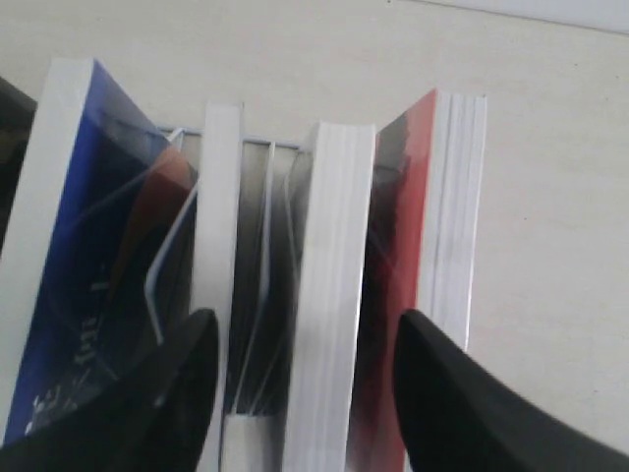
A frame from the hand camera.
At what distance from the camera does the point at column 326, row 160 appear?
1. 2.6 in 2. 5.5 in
2.
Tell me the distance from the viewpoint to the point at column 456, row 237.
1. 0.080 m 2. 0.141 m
2.
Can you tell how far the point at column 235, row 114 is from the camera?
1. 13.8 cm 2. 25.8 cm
1.
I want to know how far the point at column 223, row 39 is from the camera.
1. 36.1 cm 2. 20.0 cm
1.
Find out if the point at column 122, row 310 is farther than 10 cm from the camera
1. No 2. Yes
2.
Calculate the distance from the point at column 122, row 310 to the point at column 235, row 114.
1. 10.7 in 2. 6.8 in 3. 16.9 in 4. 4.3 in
4.
